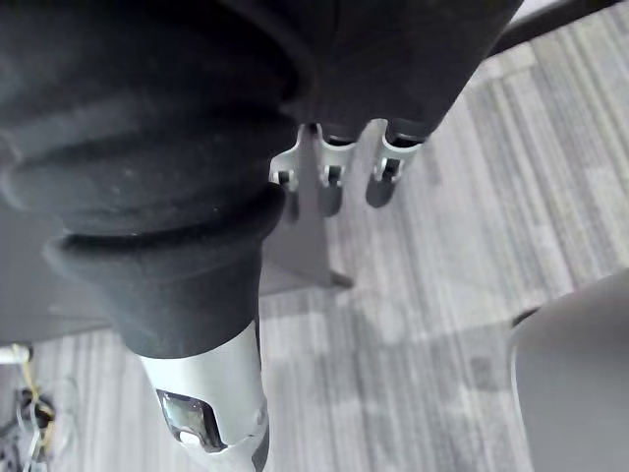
Estimate the camera's range to the point at (538,88).
About 22.2 inches
Where along the depth axis is the point at (603,59), counting from the camera?
About 20.5 inches
Camera distance of the point at (365,424)?
About 23.1 inches
Any idea how far the point at (503,368) is from the point at (386,261)?
About 10.8 inches
How far does the point at (497,342) sit from the point at (538,88)?
About 19.0 inches
Does the point at (386,261) appear deeper in the image than the point at (503,368)? Answer yes or no.
Yes
How far from the camera would you say the point at (178,393) is?
About 3.0 inches
